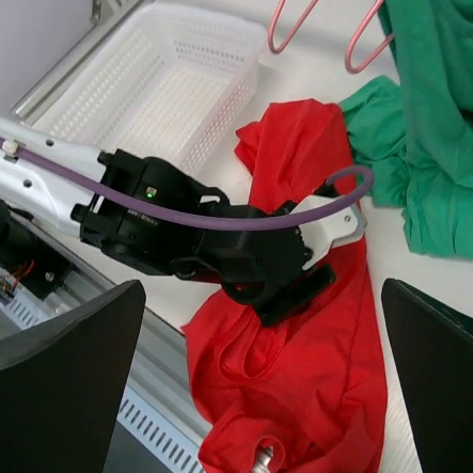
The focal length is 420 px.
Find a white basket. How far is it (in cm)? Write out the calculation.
Location: (168, 87)
Edges: (89, 61), (246, 105)
Size in the image = sqrt((246 - 89)^2 + (105 - 61)^2) = 163 px
Physical size: about 26.2 cm
Depth = focal length * physical size / size in the image = 420 * 26.2 / 163 = 67.5 cm
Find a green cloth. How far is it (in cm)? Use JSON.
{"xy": [424, 132], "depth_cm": 39.1}
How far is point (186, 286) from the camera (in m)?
0.579
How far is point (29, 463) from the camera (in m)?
0.080
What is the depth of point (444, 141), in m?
0.408
